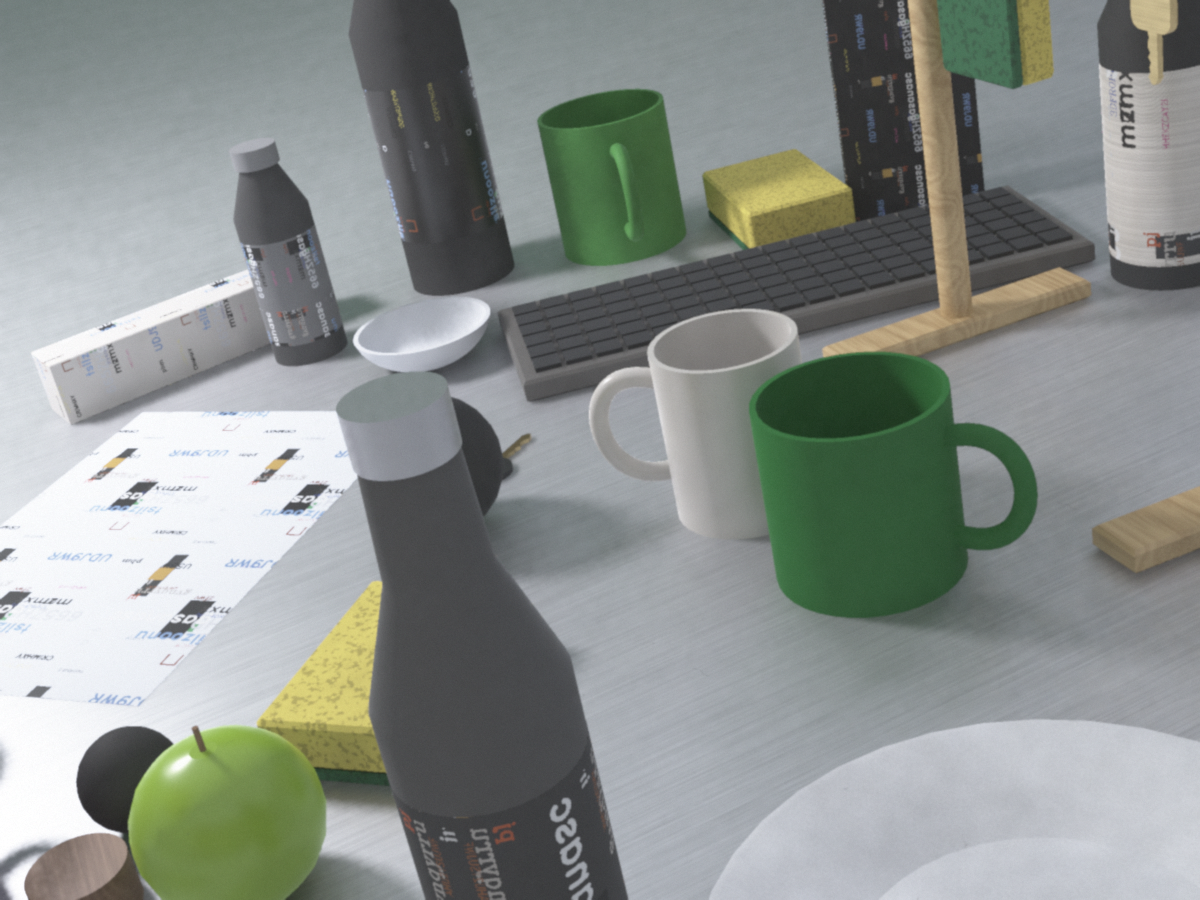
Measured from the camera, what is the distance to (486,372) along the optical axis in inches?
40.66

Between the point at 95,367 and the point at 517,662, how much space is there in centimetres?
71.6

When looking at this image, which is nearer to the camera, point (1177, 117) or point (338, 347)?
point (1177, 117)

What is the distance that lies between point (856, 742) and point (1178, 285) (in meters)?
0.440

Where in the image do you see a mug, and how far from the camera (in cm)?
[705, 415], 76.3 cm

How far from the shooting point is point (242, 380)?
3.608ft

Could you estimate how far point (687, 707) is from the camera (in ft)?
2.224

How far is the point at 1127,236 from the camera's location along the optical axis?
94.9 cm

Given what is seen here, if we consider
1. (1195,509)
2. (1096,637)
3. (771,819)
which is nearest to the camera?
(771,819)

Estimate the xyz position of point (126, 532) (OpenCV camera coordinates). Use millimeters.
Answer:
(-266, 46, 925)

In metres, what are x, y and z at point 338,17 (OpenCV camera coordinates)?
(-0.353, -0.585, 2.223)

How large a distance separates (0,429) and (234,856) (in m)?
0.613

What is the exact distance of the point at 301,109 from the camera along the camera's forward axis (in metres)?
1.777

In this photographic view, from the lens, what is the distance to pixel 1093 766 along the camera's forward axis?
1.895 feet

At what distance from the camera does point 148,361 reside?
3.621 ft

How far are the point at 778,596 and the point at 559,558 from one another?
0.122m

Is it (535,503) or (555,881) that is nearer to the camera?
(555,881)

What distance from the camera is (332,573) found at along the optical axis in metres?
0.838
